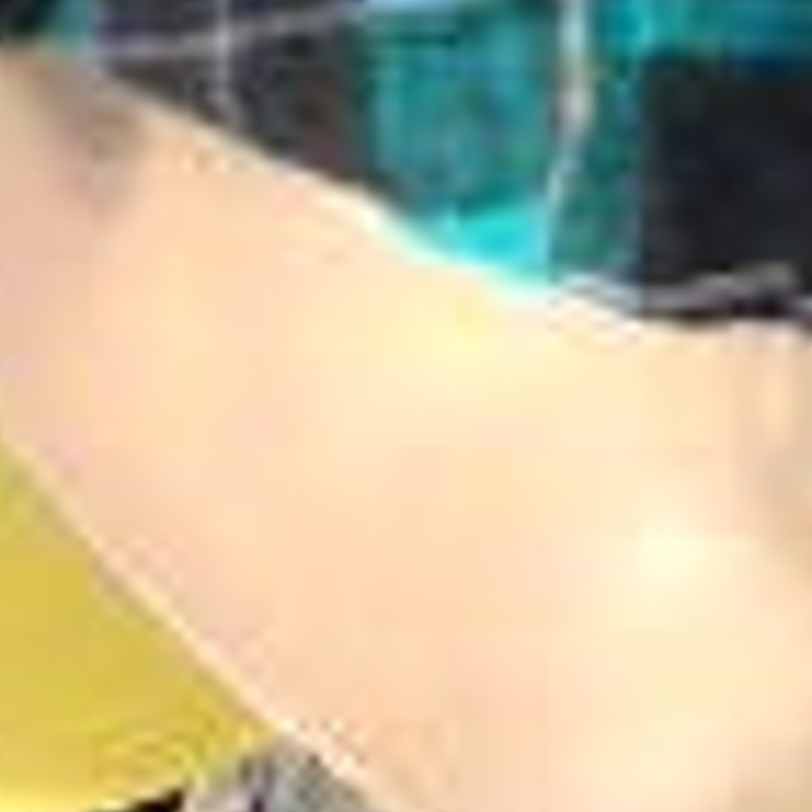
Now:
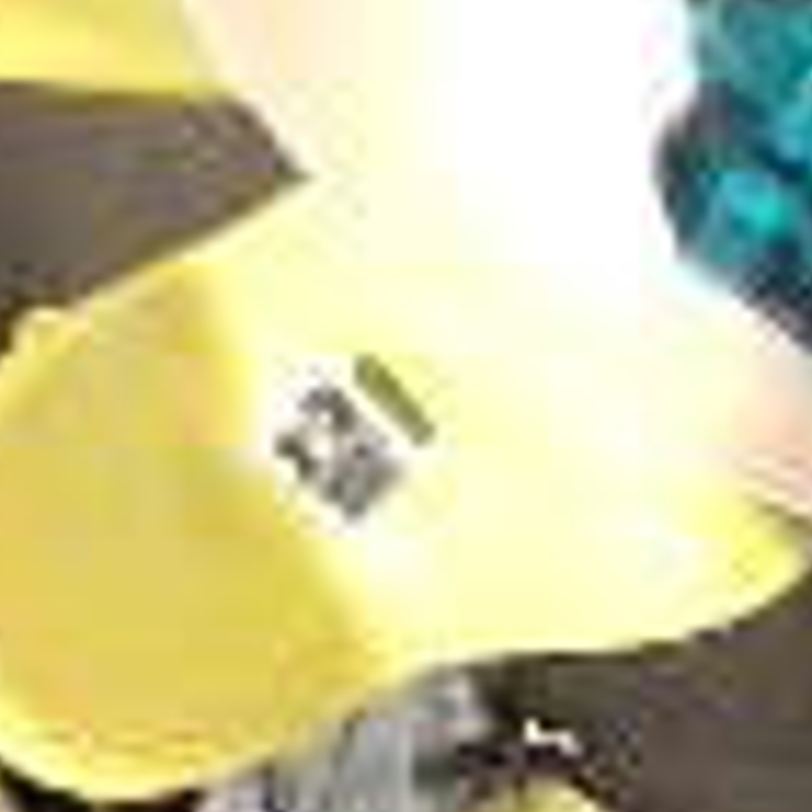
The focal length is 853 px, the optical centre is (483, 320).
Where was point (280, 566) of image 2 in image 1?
hidden
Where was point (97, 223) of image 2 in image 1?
hidden
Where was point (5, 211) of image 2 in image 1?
hidden
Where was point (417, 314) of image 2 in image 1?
hidden
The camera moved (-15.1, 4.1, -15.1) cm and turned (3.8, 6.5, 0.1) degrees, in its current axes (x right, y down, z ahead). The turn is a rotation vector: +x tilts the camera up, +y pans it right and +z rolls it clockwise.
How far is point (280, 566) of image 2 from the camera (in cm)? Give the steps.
Match in image 1: hidden, so can't triangulate
Depth by eye ~ 84.4 cm
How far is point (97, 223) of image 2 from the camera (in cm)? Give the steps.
Match in image 1: hidden, so can't triangulate
Depth by eye ~ 170.6 cm
